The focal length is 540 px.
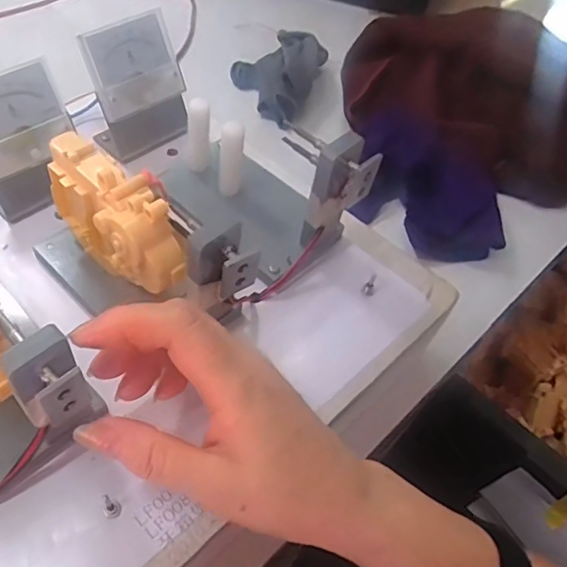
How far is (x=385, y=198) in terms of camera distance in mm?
509

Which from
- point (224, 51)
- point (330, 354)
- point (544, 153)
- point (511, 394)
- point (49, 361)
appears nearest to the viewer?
point (49, 361)

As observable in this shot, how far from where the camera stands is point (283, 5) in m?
0.69

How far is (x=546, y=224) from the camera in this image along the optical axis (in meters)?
0.51

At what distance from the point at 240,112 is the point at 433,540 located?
1.498 feet

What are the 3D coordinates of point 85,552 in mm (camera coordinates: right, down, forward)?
(-92, 125, 232)

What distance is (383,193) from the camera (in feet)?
1.67

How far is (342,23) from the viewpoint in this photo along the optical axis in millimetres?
668

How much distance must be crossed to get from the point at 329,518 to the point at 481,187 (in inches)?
14.24

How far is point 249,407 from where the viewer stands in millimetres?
216

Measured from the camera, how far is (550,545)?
472 millimetres

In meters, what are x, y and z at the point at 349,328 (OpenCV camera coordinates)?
(0.039, 0.028, 0.333)

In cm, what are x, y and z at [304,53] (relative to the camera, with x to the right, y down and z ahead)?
(1.8, -22.5, 56.0)

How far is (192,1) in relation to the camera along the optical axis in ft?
2.23

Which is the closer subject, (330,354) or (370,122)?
(330,354)

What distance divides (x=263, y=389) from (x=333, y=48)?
519 millimetres

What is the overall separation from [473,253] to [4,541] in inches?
16.12

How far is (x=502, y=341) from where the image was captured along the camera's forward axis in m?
0.73

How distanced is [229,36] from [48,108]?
0.36m

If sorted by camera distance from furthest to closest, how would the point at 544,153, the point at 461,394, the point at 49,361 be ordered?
the point at 544,153 > the point at 461,394 > the point at 49,361

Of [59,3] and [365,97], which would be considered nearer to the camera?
[365,97]

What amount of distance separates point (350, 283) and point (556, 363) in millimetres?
467

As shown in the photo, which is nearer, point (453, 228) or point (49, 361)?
point (49, 361)
